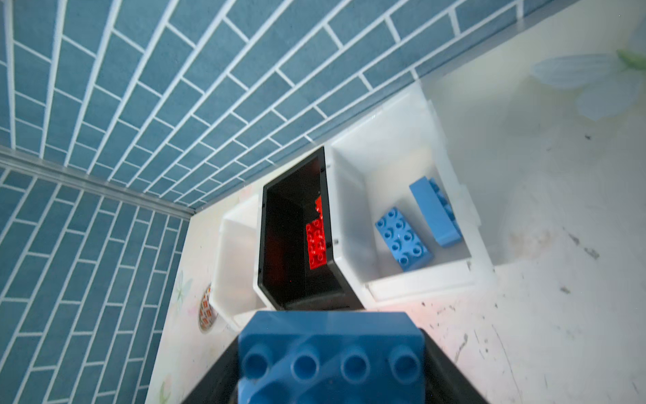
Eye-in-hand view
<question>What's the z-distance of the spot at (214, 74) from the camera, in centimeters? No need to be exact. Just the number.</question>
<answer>35</answer>
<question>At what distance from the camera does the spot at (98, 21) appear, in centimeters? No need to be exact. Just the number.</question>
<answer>29</answer>
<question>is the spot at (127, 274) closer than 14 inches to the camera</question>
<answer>No.</answer>
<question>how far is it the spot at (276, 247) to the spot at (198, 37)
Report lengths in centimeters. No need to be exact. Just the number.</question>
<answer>28</answer>
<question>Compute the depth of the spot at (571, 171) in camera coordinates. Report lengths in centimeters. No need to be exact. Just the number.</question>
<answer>20</answer>
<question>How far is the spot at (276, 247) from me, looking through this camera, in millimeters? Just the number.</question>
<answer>322</answer>
